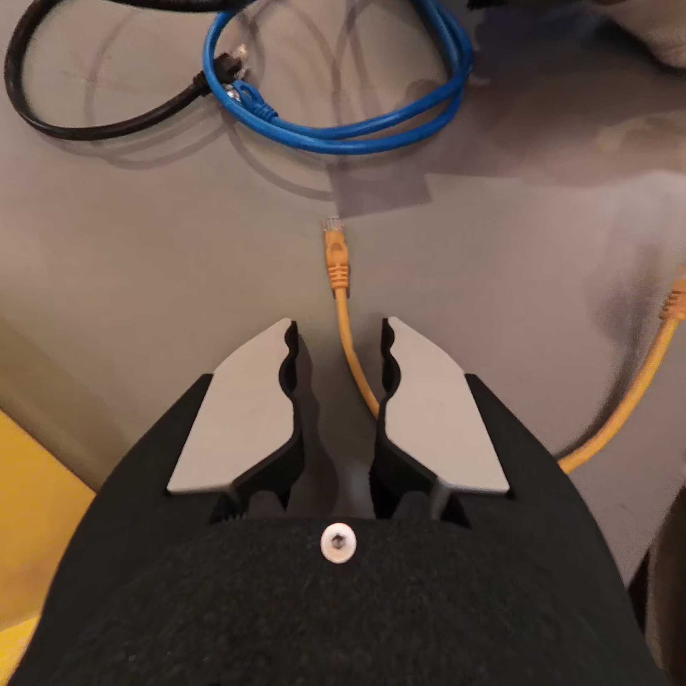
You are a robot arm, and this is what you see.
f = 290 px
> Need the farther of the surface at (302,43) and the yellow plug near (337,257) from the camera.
the surface at (302,43)
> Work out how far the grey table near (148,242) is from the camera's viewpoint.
approx. 16.4 centimeters
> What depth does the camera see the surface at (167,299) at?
approx. 15.7 centimeters
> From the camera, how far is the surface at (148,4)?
approx. 13.2 centimeters
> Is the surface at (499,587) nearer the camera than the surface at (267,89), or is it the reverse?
the surface at (499,587)
